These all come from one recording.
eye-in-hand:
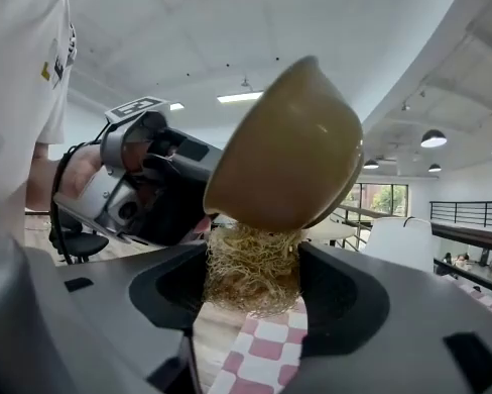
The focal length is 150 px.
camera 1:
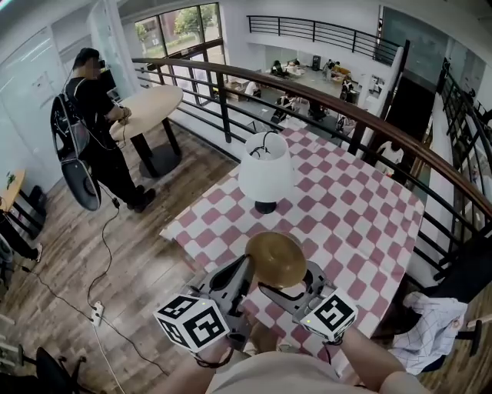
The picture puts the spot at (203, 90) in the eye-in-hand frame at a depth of 3.32 meters.
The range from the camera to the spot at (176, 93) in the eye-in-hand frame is 3.49 meters.
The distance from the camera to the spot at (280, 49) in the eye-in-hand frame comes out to 1.91 meters.
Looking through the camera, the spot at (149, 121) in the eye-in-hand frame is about 0.12 meters away.
